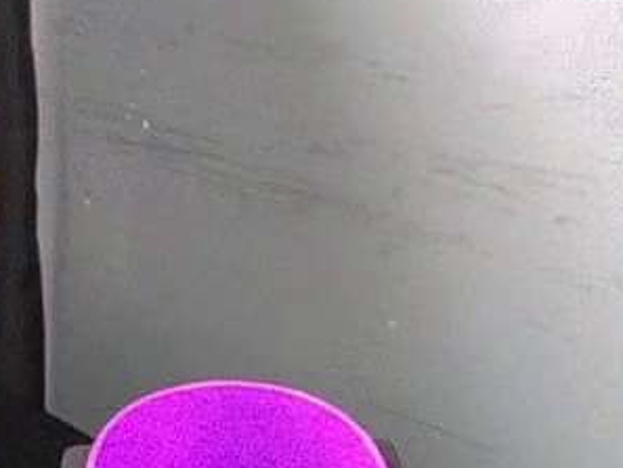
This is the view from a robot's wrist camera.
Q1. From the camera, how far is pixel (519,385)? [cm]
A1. 77.4 cm

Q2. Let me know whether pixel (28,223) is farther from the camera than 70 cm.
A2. Yes

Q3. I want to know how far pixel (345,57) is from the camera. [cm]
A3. 78.0 cm

